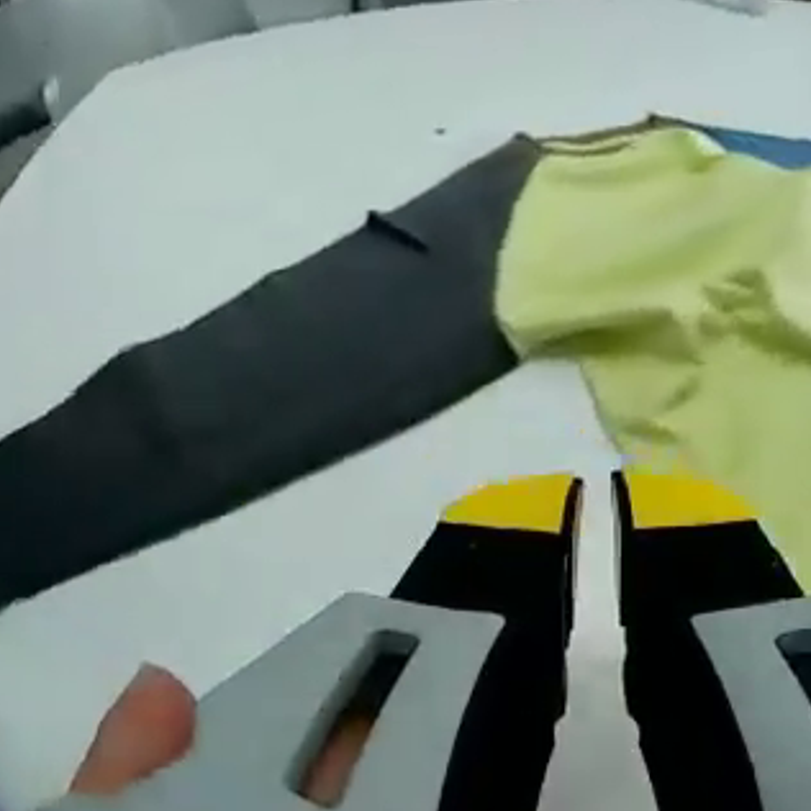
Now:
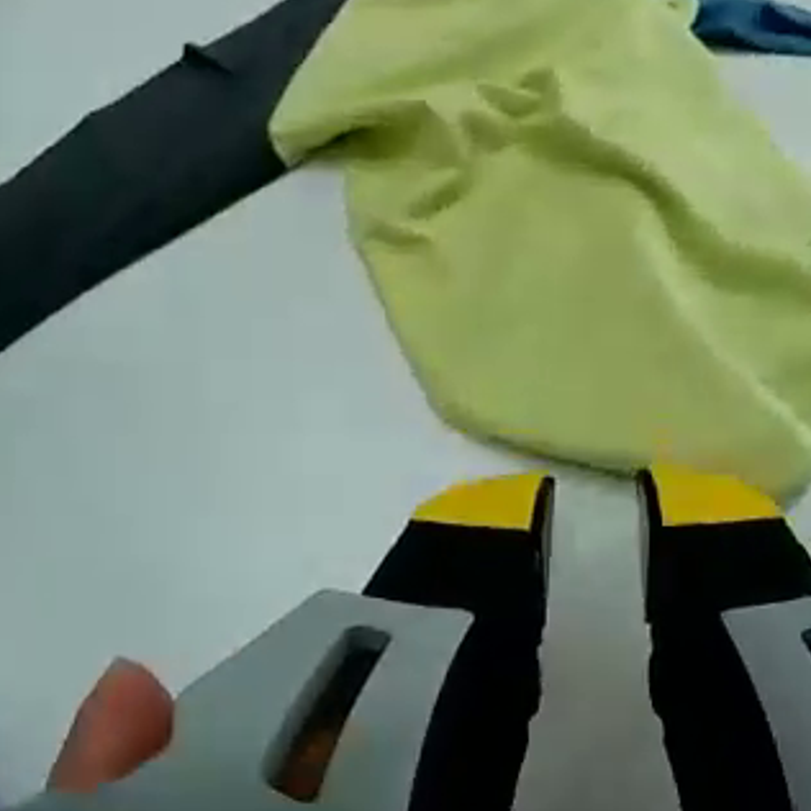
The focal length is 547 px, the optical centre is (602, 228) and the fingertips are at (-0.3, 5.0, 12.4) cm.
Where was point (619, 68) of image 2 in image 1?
[809, 259]
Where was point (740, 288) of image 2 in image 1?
out of view
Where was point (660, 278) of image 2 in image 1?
out of view
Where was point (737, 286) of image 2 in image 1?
out of view
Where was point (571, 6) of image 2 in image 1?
[756, 198]
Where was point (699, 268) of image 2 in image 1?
out of view
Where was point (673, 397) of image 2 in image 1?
out of view
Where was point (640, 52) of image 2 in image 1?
out of view
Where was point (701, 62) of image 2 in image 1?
out of view
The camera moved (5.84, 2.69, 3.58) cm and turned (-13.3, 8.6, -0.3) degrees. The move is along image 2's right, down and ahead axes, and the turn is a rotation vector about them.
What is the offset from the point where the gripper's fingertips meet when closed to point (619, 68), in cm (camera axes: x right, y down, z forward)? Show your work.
Same point in image 1: (809, 259)
Lens distortion: too large to triangulate
Estimated depth ≈ 24.3 cm
Right of the camera ≈ 0.8 cm
Down from the camera ≈ -7.3 cm
Offset = (right, down, depth) − fingertips = (0.8, -7.3, 24.3) − (-0.3, 5.0, 12.4) = (1.1, -12.3, 11.9) cm
Between the fingers? no
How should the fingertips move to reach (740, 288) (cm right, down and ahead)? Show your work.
Same point in image 1: out of view, so can't triangulate
Estimated depth ≈ 18.8 cm
Right of the camera ≈ 4.9 cm
Down from the camera ≈ 2.1 cm
Offset = (right, down, depth) − fingertips = (4.9, 2.1, 18.8) − (-0.3, 5.0, 12.4) = (5.2, -2.9, 6.4) cm
Between the fingers? no
